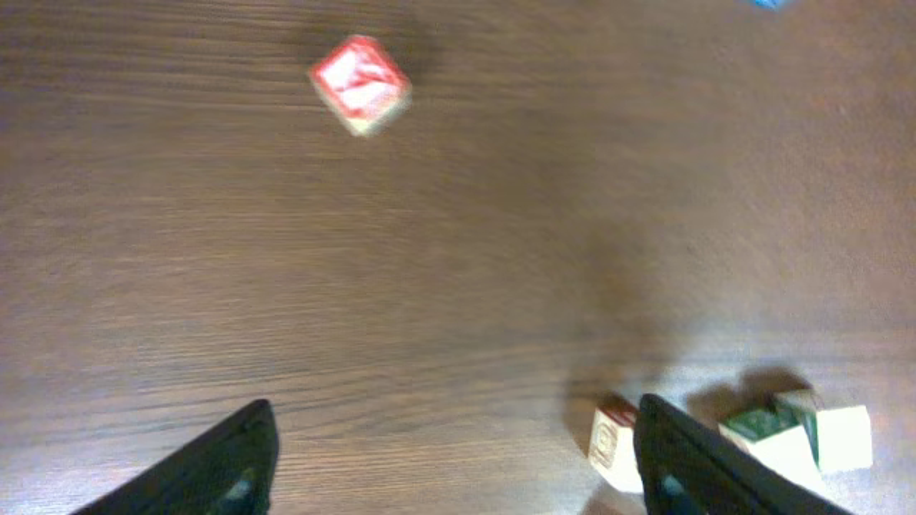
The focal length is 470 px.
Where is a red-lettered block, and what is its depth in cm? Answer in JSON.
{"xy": [361, 83], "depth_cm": 21.0}
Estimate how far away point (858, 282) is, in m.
0.28
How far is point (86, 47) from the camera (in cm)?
22.2
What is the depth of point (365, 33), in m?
0.24
